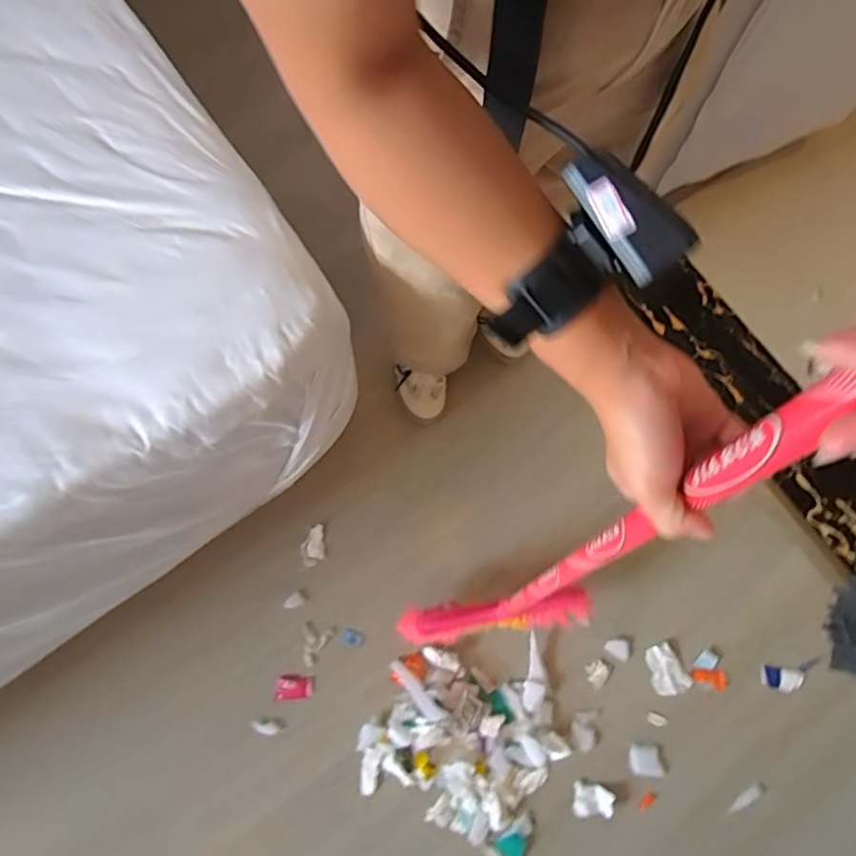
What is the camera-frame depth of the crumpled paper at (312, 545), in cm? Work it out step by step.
Edge pixels: (312, 526), (315, 565)
Actual size across the view ≈ 7.3 cm
Size in the image = sqrt((315 - 312)^2 + (565 - 526)^2) = 39 px
Focal length ≈ 570 px
Distance from the camera = focal length * actual size / size in the image = 570 * 7.3 / 39 = 106.7 cm
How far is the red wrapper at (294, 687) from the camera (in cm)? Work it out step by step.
Edge pixels: (275, 688), (313, 688)
Actual size across the view ≈ 6.8 cm
Size in the image = 313 - 275 = 38 px
Distance from the camera = focal length * actual size / size in the image = 570 * 6.8 / 38 = 102.0 cm
